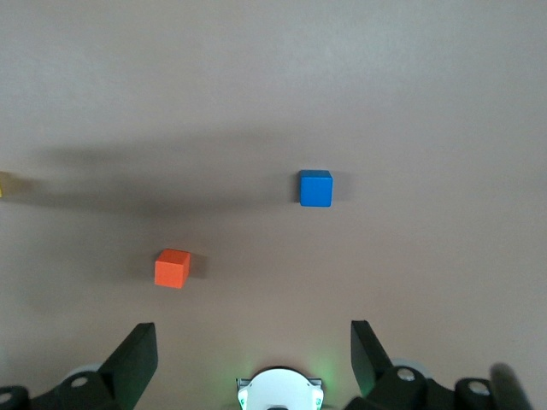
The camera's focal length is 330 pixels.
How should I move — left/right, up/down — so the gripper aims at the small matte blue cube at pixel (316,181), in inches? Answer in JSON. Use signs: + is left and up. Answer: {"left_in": -3.1, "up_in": 2.2}
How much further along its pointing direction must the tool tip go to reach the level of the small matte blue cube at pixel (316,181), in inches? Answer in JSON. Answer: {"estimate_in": 14.4}
